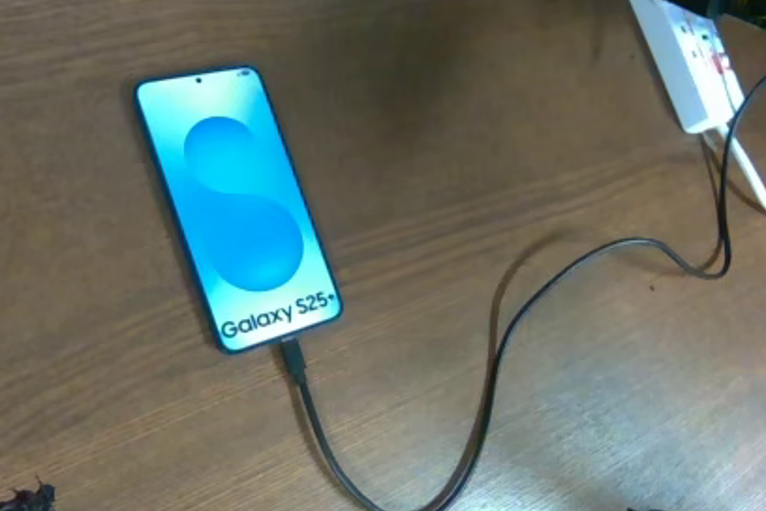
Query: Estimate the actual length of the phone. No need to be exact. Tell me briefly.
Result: Probably 159 mm.
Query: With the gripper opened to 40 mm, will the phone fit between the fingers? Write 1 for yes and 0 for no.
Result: 0
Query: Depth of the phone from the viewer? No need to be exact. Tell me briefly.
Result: Roughly 344 mm from the viewpoint.
